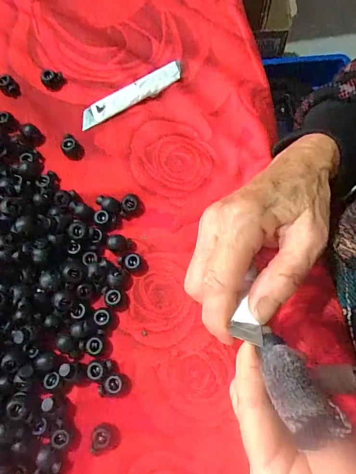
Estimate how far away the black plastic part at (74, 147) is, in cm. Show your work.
Edges: (63, 138), (81, 159)
Real size ≈ 2.4 cm
Apparent size = sqrt((81 - 63)^2 + (159 - 138)^2) = 28 px
Focal length ≈ 340 px
Depth = focal length * real size / apparent size = 340 * 2.4 / 28 = 29.1 cm
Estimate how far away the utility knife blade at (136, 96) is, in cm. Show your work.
Edges: (82, 122), (181, 69)
Real size ≈ 10.1 cm
Apparent size = sqrt((181 - 82)^2 + (122 - 69)^2) = 112 px
Depth = focal length * real size / apparent size = 340 * 10.1 / 112 = 30.7 cm
